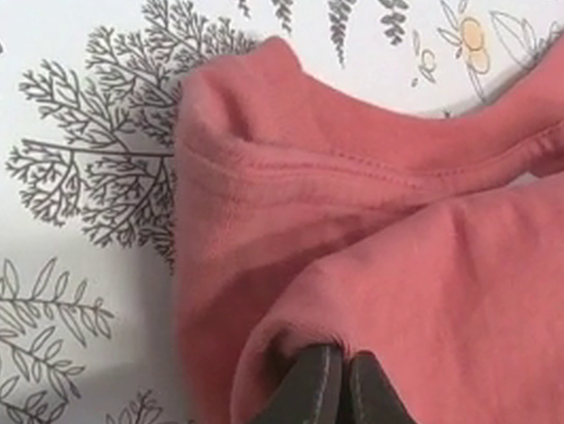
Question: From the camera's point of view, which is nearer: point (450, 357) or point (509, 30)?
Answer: point (450, 357)

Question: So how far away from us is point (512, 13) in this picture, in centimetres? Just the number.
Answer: 26.9

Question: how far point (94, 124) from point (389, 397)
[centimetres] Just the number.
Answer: 8.9

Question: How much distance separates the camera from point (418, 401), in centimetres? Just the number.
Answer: 19.8

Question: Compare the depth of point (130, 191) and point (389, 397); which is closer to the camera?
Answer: point (389, 397)

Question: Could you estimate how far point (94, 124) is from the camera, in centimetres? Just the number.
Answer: 17.1

